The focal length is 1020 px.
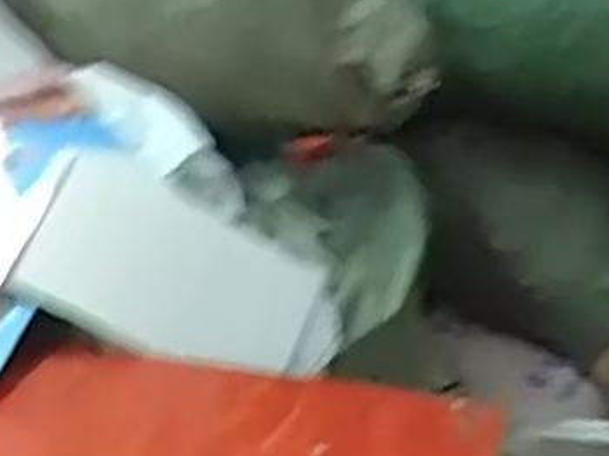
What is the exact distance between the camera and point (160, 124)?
910mm

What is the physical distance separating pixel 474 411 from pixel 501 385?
67.0 centimetres

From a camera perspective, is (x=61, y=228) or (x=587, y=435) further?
(x=587, y=435)

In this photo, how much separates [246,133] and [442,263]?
37.0 centimetres

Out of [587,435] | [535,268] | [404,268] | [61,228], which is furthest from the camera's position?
[535,268]

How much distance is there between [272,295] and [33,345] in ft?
0.673

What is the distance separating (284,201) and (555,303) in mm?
525

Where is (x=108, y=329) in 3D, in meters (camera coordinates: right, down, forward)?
(-0.164, 0.085, 0.840)

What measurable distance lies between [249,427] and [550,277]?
2.423 feet

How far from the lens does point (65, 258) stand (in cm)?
82.4

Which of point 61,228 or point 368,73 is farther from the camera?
point 368,73

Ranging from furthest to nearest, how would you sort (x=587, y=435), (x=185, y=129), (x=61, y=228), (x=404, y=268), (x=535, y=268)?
(x=535, y=268)
(x=587, y=435)
(x=404, y=268)
(x=185, y=129)
(x=61, y=228)

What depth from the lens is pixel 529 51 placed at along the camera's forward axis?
3.982 ft

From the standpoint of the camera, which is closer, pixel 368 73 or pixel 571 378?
pixel 368 73

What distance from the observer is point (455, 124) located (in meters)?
1.361

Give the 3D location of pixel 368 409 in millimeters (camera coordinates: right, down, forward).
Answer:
(46, 132, 742)

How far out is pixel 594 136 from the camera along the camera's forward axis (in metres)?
1.339

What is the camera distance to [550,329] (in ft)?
4.621

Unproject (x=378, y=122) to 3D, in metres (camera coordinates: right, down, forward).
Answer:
(0.073, -0.106, 1.064)

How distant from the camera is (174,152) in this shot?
921mm

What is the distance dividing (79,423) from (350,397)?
7.85 inches

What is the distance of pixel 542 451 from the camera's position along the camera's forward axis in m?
1.168

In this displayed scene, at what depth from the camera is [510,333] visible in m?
1.430
